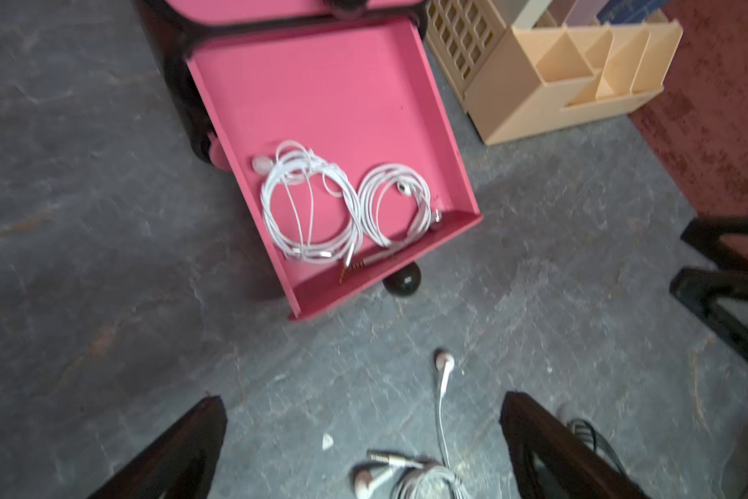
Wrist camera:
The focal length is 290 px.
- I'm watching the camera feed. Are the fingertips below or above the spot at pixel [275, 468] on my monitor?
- above
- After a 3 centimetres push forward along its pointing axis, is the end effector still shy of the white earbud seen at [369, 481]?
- yes
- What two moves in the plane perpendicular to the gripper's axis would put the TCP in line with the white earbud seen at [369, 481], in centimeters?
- 0 centimetres right / 14 centimetres down
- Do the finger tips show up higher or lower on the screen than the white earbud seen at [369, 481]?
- higher
